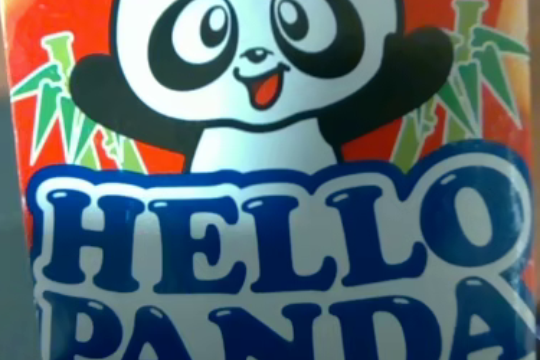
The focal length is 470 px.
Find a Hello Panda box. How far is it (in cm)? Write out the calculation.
Position in the image: (270, 92)
Edges: (19, 171), (527, 171)
Apparent size = 527 - 19 = 508 px
Physical size ≈ 6.4 cm
Depth = focal length × physical size / apparent size = 470 × 6.4 / 508 = 5.9 cm
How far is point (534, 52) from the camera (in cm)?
24.4
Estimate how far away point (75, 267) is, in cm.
5.8
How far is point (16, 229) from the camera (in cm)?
27.4
